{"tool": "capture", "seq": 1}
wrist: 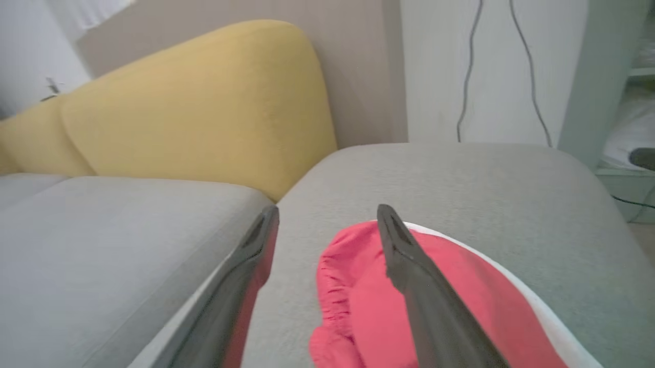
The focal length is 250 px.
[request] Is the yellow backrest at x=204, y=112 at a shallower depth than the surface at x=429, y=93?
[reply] yes
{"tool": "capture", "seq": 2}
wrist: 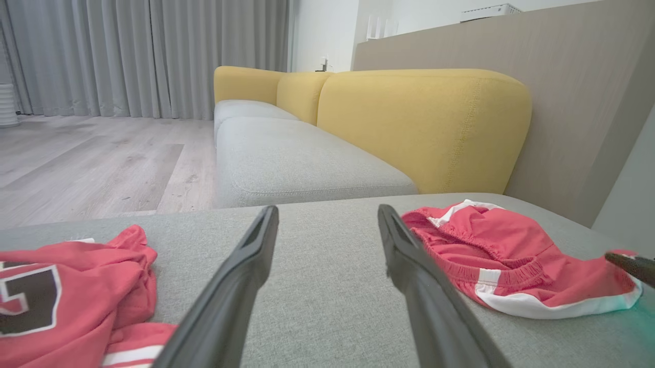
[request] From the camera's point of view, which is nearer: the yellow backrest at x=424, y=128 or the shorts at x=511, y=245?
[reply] shorts
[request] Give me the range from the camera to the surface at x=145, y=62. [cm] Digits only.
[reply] 276.4
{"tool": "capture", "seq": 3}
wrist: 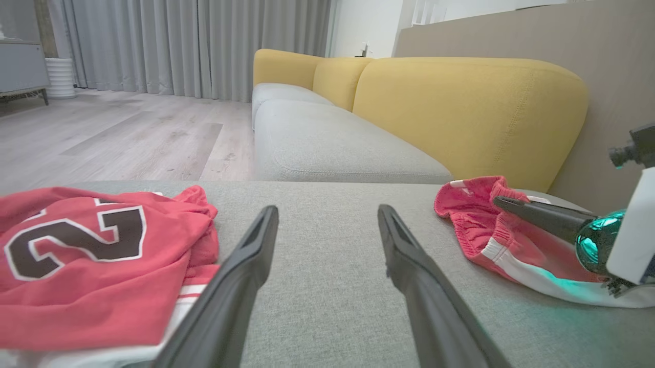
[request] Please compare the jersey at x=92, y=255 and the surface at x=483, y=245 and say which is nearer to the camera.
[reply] jersey at x=92, y=255
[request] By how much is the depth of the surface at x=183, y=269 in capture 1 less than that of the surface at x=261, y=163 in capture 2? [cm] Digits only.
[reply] 24.4
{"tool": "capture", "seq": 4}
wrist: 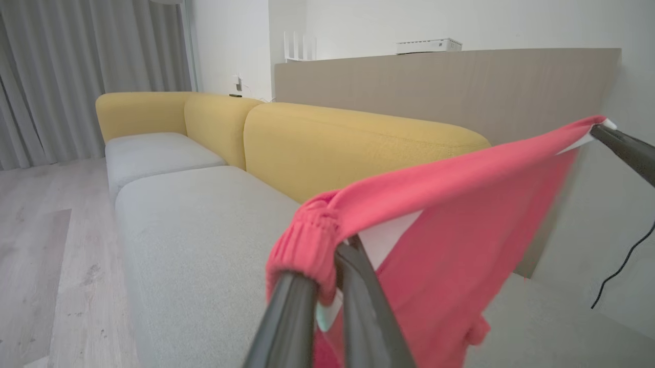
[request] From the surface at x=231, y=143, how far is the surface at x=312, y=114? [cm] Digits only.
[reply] 67.3
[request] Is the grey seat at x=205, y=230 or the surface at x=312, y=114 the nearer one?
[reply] grey seat at x=205, y=230
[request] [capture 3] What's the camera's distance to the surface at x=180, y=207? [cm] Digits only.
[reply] 25.6
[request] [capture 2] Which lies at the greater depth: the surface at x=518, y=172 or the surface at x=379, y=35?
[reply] surface at x=379, y=35
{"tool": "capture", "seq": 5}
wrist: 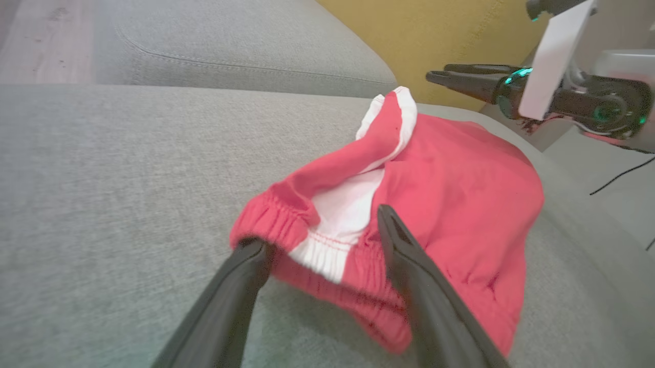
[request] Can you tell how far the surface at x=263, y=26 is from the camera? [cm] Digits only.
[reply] 42.4
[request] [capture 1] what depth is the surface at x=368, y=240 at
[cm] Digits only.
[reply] 26.4
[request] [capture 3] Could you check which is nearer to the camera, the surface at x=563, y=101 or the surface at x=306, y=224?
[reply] surface at x=306, y=224
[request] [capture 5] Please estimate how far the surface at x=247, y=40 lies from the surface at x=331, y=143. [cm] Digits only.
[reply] 27.5
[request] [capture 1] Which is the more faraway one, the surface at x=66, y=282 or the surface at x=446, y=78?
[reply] surface at x=446, y=78
